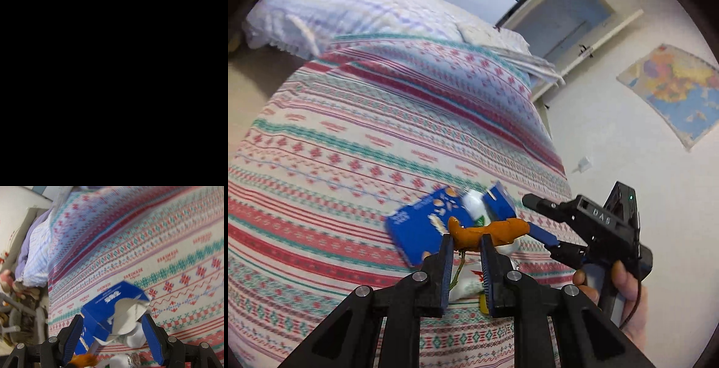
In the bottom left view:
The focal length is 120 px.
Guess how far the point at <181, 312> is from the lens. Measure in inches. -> 5.4 in
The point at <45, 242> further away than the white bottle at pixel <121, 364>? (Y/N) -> Y
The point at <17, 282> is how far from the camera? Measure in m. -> 1.156 m
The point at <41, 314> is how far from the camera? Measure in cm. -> 115.6 cm
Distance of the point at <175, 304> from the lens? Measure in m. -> 0.147 m
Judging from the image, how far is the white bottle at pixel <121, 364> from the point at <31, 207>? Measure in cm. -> 282.3 cm
